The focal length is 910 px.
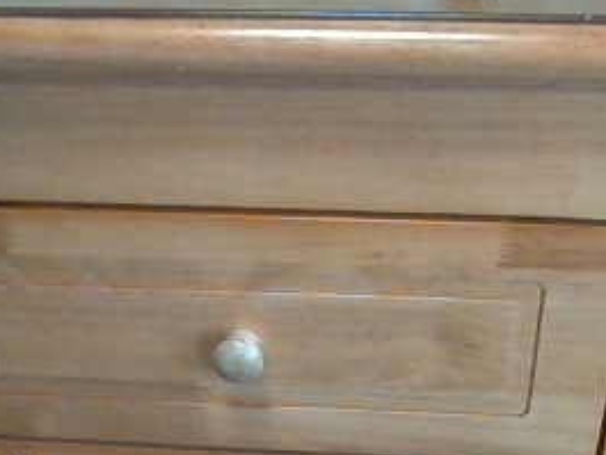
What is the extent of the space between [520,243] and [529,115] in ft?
0.200

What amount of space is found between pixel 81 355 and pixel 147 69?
0.164 metres

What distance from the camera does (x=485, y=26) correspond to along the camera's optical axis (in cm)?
36.6

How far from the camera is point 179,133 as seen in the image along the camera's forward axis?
406 mm

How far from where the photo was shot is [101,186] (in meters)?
0.423

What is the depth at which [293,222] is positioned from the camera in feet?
1.377

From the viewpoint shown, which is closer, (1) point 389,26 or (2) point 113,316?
(1) point 389,26

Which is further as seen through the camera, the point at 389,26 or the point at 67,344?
the point at 67,344

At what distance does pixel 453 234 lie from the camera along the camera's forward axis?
1.360 feet

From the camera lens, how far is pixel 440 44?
1.203 feet

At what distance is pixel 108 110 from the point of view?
405mm

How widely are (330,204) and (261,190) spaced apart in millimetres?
32

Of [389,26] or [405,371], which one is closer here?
[389,26]

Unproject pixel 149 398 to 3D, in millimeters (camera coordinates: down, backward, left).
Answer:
(91, -480, 81)

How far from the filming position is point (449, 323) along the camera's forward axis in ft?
1.433

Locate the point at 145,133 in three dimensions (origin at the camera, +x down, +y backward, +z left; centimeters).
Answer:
(-4.1, -40.8, 7.0)

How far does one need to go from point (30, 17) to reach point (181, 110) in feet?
0.239

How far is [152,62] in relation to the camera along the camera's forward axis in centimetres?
38.2

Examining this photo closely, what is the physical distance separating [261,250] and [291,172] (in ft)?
0.139

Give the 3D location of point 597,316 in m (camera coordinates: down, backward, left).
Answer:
(0.042, -0.428, -0.140)

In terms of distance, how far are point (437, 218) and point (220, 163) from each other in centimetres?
10.1
